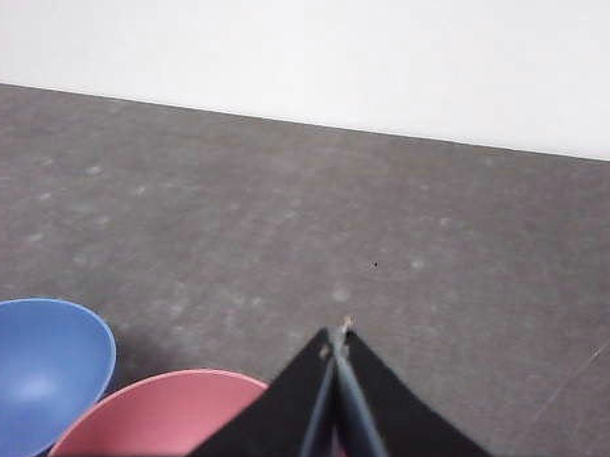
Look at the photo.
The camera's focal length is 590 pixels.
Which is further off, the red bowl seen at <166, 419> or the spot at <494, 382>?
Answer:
The spot at <494, 382> is further.
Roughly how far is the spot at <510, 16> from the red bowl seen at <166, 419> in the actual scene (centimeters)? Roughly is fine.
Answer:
Just about 59 centimeters.
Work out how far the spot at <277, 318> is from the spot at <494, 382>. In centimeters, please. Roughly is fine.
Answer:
About 19 centimeters.
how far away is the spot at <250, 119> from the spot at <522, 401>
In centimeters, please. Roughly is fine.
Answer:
It comes to 56 centimeters.
